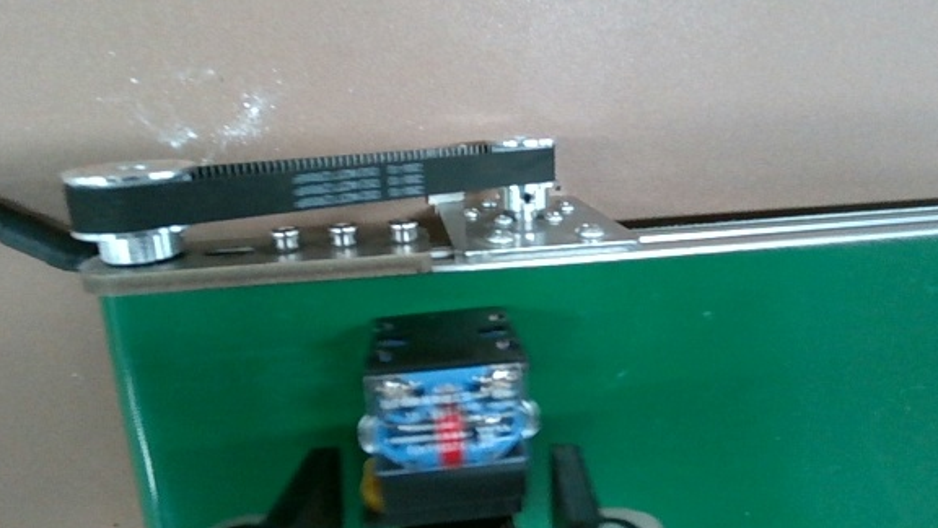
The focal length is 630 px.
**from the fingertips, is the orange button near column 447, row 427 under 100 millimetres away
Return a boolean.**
true

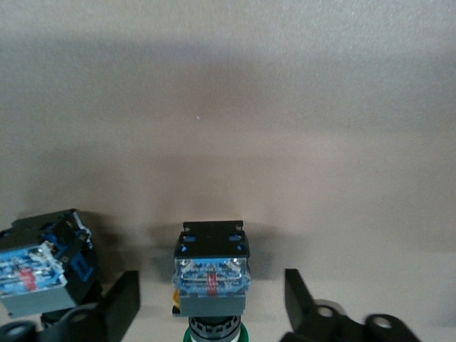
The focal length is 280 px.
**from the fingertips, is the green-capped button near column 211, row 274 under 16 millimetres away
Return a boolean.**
false

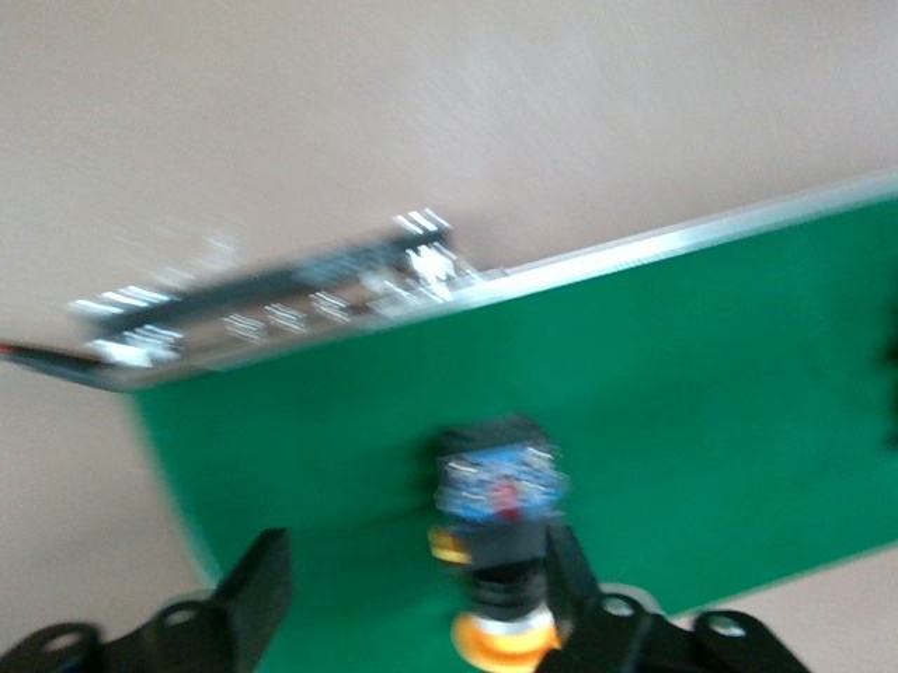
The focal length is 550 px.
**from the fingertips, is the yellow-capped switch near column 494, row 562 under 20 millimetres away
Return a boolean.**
false

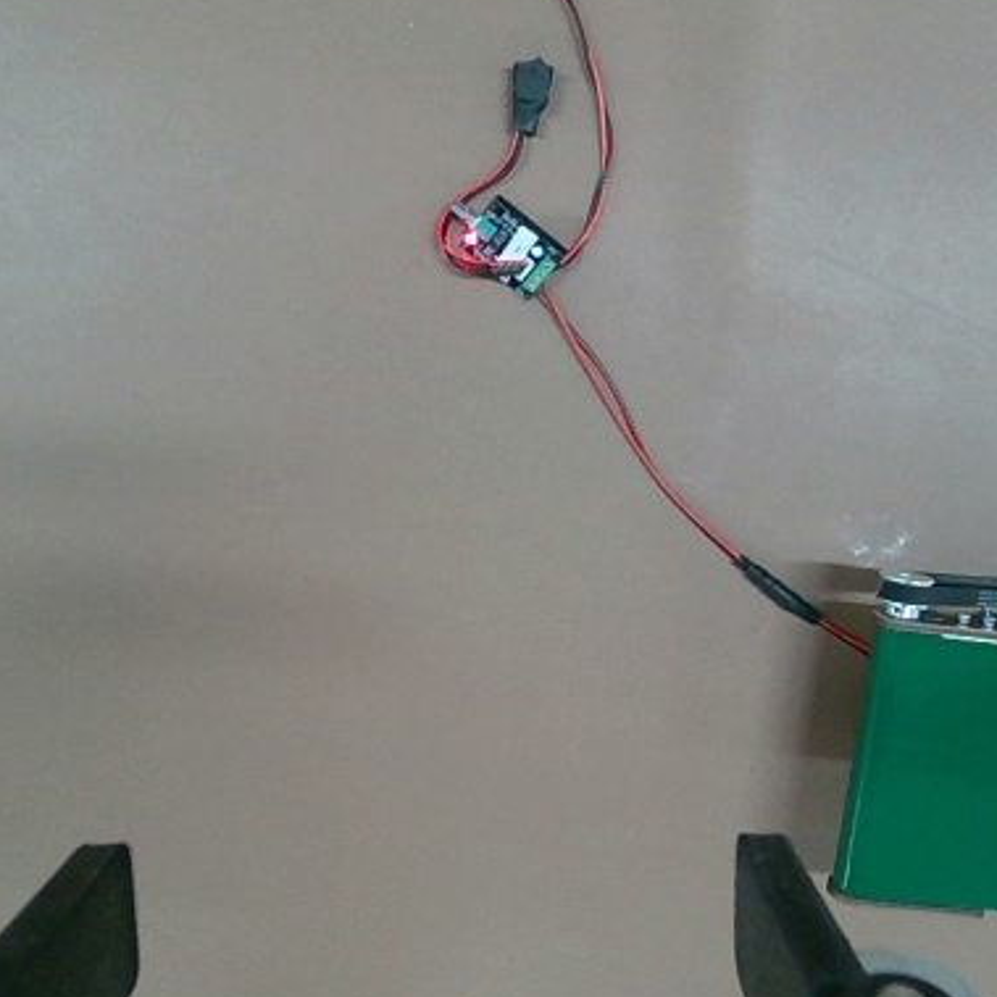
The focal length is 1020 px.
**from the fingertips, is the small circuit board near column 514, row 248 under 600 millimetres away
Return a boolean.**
true

